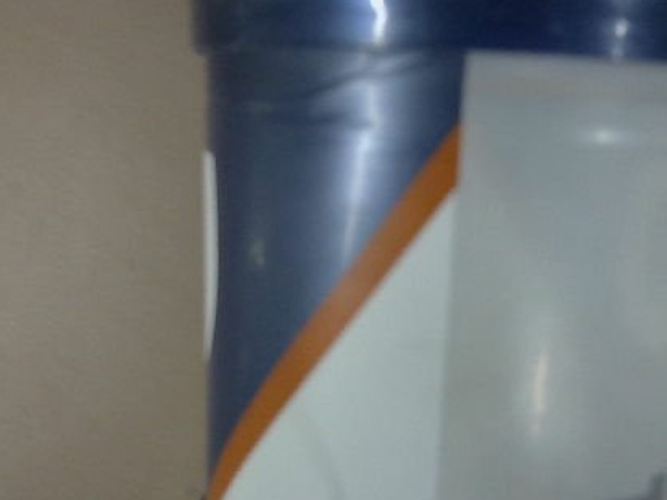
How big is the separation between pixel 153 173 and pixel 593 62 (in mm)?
214

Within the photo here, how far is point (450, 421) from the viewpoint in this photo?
0.099 m

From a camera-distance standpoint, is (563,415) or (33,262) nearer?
(563,415)

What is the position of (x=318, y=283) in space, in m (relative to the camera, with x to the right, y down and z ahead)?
(-0.002, 0.004, 0.100)

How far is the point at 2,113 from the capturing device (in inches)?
11.17

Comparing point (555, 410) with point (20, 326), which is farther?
point (20, 326)

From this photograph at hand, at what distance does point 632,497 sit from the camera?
107 millimetres

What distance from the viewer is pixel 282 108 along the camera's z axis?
0.328 ft

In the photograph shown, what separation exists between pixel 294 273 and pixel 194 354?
192 mm

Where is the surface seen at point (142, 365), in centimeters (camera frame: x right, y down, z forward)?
(-7.3, 4.4, 28.6)

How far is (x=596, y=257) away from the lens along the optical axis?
9.7 centimetres

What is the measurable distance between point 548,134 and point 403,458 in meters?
0.047

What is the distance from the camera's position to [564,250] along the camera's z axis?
95 mm

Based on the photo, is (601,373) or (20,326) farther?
(20,326)

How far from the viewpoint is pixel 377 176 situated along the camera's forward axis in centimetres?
9.5

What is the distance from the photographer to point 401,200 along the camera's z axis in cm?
9.5

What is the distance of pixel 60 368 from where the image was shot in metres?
0.290

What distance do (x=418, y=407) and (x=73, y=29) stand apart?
23.2cm

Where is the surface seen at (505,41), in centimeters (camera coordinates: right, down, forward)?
(2.0, -2.5, 8.7)

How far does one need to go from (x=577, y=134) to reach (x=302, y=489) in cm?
6.1
